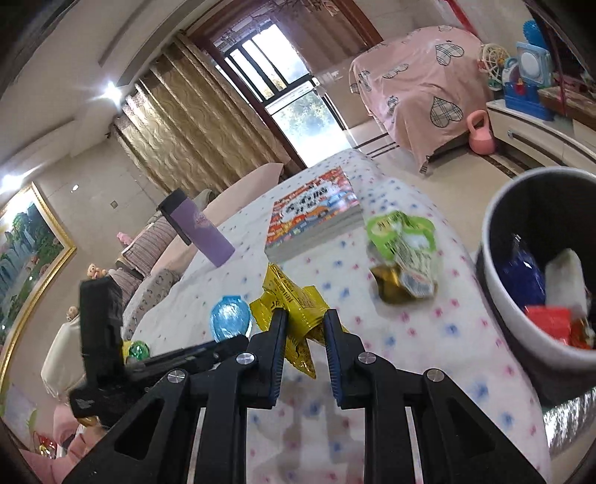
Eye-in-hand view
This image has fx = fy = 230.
> how far is the spot at (x=466, y=306) from the spot at (x=335, y=86) in real life
[centimeters] Roughly is fine. Leave out the unit.
358
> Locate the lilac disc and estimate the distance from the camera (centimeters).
not in frame
> Where in the image can you see a crumpled yellow wrapper?
(x=294, y=301)
> So is the spot at (x=427, y=330) further from the camera than 40 cm, would you say?
no
> In this picture, how far from the camera is the green wrapper (centimeters)? Roughly is fine. Leave out the unit.
19
